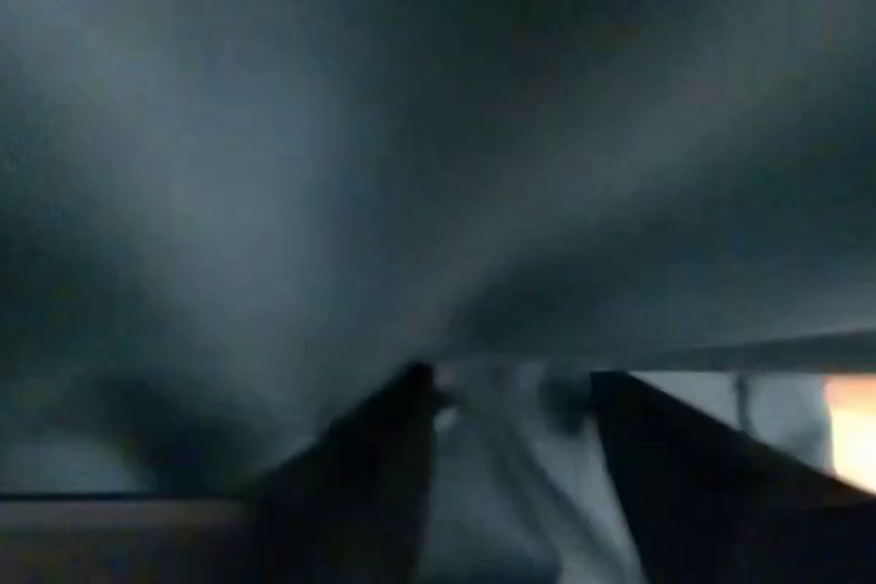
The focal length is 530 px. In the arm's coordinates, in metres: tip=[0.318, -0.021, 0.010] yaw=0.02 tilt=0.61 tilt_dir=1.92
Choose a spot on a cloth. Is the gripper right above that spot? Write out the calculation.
Cloth: pixel (429, 244)
Where the gripper would land: (513, 383)
Gap right in the image ≈ -0.013 m
Gap up in the image ≈ 0.025 m
Image right, in the arm's axes = (cos(yaw), sin(yaw)) = (cos(0.02), sin(0.02)) = (1.000, 0.020)
Image up, in the arm's axes = (-sin(yaw), cos(yaw)) = (-0.020, 1.000)
Move = gap right * image right + gap up * image up = -0.013 * (1.000, 0.020) + 0.025 * (-0.020, 1.000) = (-0.013, 0.025) m
New position = tip + move = (0.318, -0.021) + (-0.013, 0.025) = (0.305, 0.004) m
Length of the move = sqrt((-0.013)^2 + 0.025^2) = 0.028 m
Lined up (within 0.02 m)? 0.028 >= 0.02, so no
